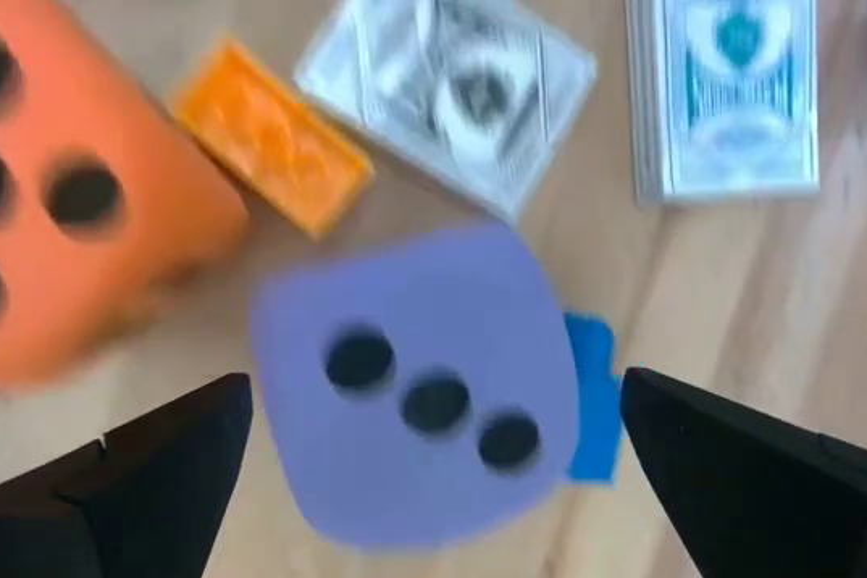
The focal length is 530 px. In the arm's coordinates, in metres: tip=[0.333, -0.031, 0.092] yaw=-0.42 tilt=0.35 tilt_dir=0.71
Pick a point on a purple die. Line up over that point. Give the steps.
Purple die: at (422, 388)
Spot straight below the gripper: (417, 373)
Gap right in the picture ≈ 0.001 m
Gap up in the picture ≈ -0.004 m
Picture right, in the arm's axes = (cos(yaw), sin(yaw)) = (cos(-0.42), sin(-0.42)) = (0.913, -0.408)
Picture up, in the arm's axes = (-sin(yaw), cos(yaw)) = (0.408, 0.913)
Move = gap right * picture right + gap up * picture up = 0.001 * (0.913, -0.408) + (-0.004) * (0.408, 0.913) = (-0.001, -0.004) m
New position = tip + move = (0.333, -0.031) + (-0.001, -0.004) = (0.332, -0.035) m
Length of the move = sqrt((-0.001)^2 + (-0.004)^2) = 0.004 m
Lined up to begin with (within 0.02 m)? 0.004 < 0.02, so yes
